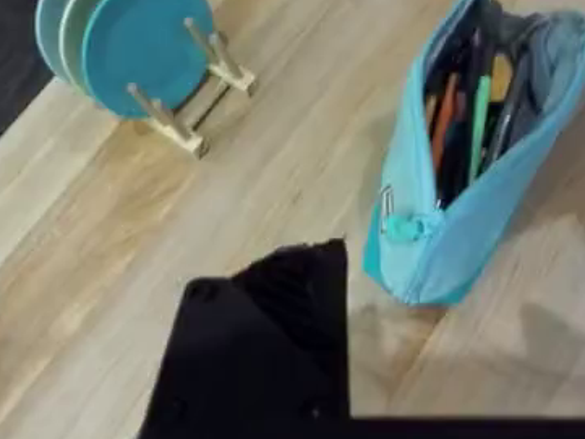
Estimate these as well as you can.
sensor-to-teal discs near column 122, row 26 distance	43.2 cm
range to the unpainted wooden stand near column 230, row 75	49.2 cm
the spot at column 380, row 183 depth estimate	45.8 cm
